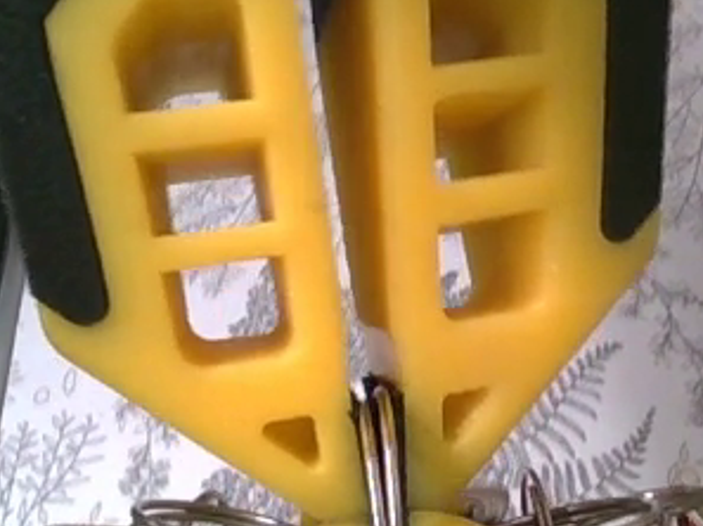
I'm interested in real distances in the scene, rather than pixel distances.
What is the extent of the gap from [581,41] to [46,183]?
47 millimetres

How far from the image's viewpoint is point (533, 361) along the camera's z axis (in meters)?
0.090

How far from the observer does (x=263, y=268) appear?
0.384 metres

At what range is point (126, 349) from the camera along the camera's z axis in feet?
0.267

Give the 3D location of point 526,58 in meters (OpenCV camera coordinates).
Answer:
(0.015, -0.018, 0.080)

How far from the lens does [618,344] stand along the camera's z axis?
349 mm

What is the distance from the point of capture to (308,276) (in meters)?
0.082

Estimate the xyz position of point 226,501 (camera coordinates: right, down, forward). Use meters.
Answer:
(-0.042, 0.080, 0.317)

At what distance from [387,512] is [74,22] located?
5.1 cm

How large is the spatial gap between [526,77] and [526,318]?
2.3cm

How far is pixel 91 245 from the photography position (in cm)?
7.8

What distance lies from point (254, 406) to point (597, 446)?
0.262m

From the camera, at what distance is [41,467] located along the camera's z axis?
335 mm

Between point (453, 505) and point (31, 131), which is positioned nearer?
point (31, 131)

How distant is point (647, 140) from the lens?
8.4cm

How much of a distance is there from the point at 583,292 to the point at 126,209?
4.3cm

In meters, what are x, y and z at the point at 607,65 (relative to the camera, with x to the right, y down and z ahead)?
(0.023, -0.018, 0.081)

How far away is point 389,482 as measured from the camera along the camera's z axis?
8.7 centimetres
